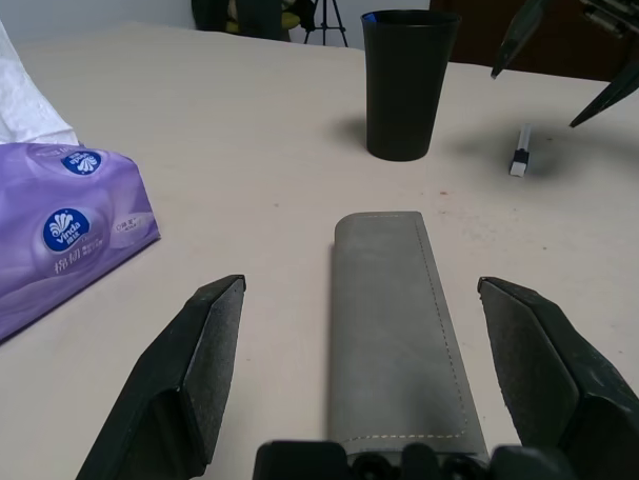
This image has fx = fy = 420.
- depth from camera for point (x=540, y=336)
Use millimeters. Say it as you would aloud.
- Eighty-six millimetres
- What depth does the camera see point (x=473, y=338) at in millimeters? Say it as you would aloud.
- Two hundred thirteen millimetres
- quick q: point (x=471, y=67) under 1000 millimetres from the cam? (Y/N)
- Y
